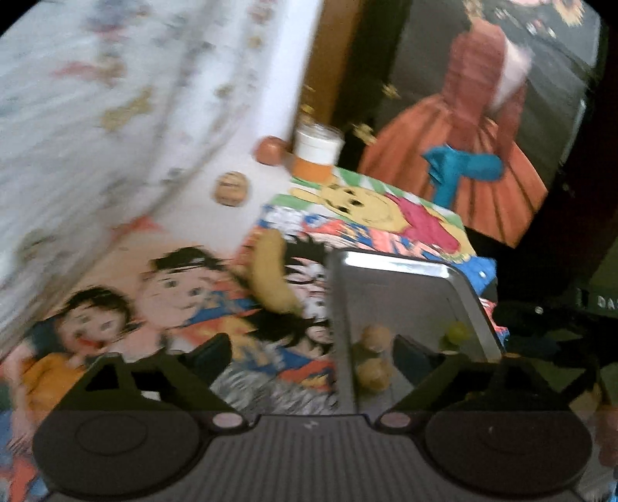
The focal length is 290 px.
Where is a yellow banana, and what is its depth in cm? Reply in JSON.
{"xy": [271, 290], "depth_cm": 25.8}
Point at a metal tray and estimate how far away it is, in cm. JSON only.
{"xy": [413, 297], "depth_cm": 33.2}
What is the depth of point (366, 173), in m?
0.82
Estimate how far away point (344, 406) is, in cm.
19.7
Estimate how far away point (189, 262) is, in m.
0.29
